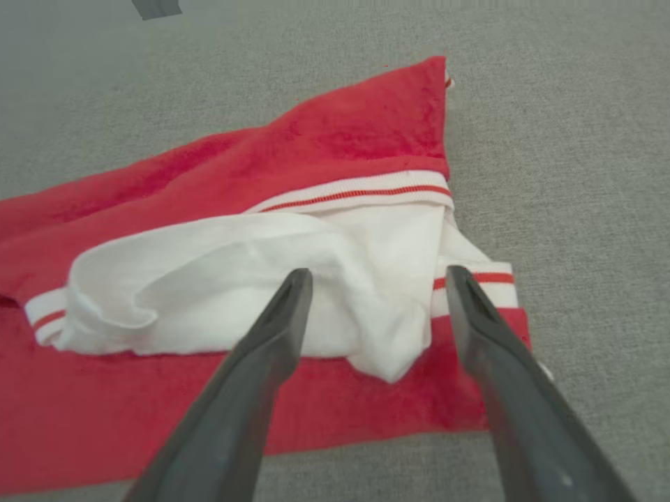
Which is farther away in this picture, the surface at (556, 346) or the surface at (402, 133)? the surface at (402, 133)
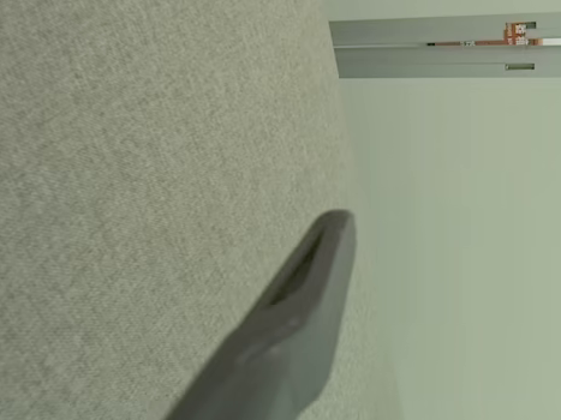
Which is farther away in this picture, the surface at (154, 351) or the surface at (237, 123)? the surface at (237, 123)
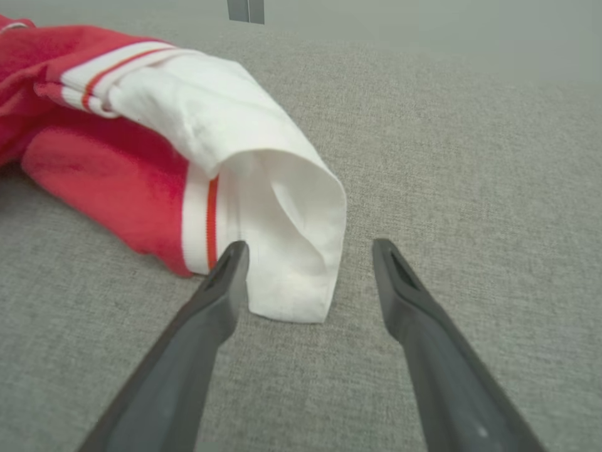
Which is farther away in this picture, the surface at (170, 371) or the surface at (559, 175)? the surface at (559, 175)
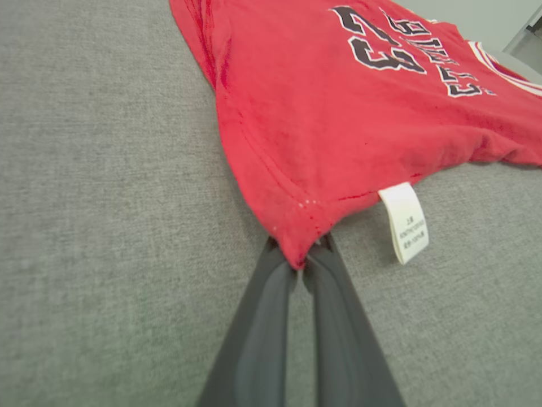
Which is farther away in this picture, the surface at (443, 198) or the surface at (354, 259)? the surface at (443, 198)
